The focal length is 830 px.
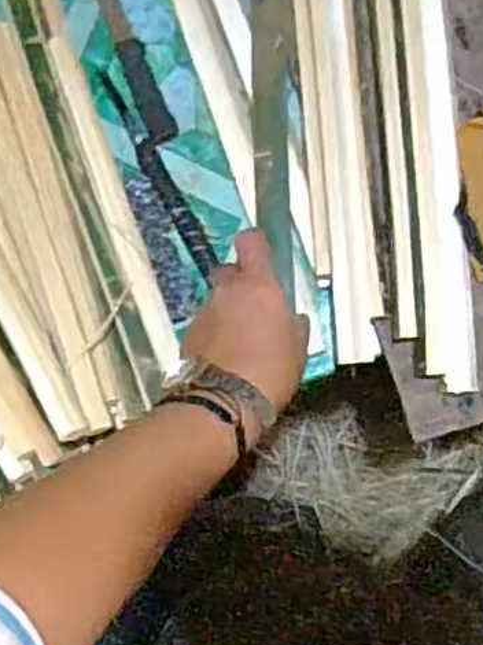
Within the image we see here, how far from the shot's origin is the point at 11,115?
1.972 ft

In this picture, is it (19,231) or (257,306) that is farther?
(19,231)

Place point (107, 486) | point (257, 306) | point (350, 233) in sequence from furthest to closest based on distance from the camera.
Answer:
point (350, 233) > point (257, 306) > point (107, 486)

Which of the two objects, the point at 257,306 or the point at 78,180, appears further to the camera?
the point at 78,180

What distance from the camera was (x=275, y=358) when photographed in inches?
19.56

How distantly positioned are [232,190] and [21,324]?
18.4 centimetres

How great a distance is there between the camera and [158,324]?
578 mm

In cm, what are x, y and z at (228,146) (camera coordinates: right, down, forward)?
(-0.9, -12.8, 62.3)

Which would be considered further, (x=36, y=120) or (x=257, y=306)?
(x=36, y=120)

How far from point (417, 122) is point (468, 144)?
0.039 meters

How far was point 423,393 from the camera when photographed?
0.569 metres

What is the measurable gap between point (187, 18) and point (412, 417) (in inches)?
13.17

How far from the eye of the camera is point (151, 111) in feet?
2.092

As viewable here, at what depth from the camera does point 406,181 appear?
0.572 metres

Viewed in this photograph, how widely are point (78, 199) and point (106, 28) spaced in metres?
0.154

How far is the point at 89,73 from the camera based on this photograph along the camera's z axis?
65.1 cm

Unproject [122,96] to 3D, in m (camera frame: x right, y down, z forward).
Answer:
(-0.088, -0.167, 0.641)

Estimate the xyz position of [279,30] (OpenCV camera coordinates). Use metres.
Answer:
(0.027, -0.202, 0.599)

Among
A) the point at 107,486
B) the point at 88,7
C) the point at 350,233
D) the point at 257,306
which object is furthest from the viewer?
the point at 88,7

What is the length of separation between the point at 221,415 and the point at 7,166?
26.0 cm

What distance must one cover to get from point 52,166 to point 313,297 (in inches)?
7.96

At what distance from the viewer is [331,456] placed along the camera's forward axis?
3.237 feet

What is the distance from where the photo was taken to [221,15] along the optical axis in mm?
630
